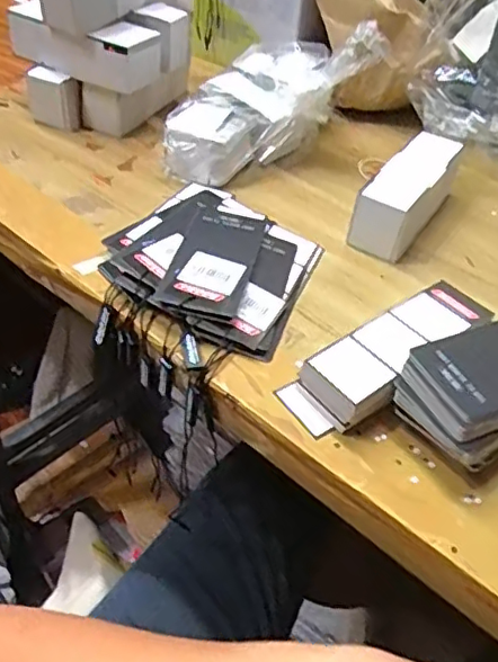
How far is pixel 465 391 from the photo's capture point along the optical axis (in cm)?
31.8

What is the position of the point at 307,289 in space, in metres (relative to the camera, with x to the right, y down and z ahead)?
(0.038, -0.027, 0.422)

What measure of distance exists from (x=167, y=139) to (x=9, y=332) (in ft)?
3.066

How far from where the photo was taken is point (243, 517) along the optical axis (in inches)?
19.64

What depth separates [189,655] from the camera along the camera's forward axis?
0.276 metres

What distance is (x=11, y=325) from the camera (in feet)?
4.262

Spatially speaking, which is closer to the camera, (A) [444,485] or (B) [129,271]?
(A) [444,485]

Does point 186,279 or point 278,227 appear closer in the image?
point 186,279

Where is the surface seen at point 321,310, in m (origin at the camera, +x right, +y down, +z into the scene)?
(0.046, -0.013, 0.412)

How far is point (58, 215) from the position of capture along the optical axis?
454mm

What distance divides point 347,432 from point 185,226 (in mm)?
179

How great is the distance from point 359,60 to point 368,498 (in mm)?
330

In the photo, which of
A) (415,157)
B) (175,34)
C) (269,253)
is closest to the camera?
(269,253)

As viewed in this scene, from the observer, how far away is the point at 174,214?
0.449 m

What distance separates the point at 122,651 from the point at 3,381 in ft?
3.948

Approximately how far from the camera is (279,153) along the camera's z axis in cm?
53.3

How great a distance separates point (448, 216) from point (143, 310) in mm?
261

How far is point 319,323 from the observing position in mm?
403

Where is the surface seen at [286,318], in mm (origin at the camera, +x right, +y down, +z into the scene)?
(23, -8, 398)

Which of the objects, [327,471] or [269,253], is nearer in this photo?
[327,471]

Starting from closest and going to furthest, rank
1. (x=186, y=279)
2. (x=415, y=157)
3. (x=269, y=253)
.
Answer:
1. (x=186, y=279)
2. (x=269, y=253)
3. (x=415, y=157)

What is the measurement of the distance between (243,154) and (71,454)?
717mm

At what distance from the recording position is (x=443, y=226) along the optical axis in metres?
0.493
